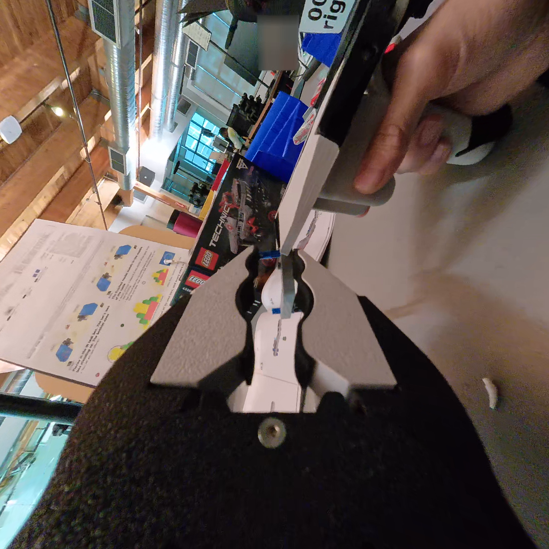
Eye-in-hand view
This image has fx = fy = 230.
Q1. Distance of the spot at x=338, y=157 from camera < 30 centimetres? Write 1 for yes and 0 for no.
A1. 1

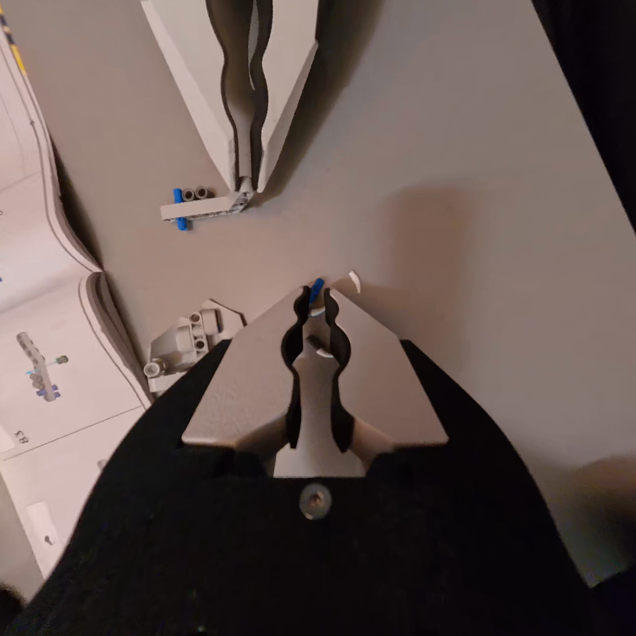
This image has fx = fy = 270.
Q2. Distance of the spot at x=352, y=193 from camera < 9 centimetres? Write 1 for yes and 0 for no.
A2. 0

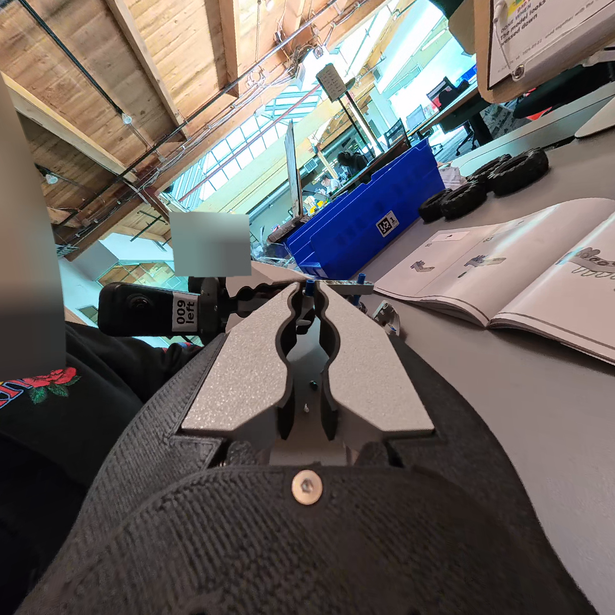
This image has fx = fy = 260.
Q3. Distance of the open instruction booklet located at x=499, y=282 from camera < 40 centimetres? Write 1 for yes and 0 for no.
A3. 1

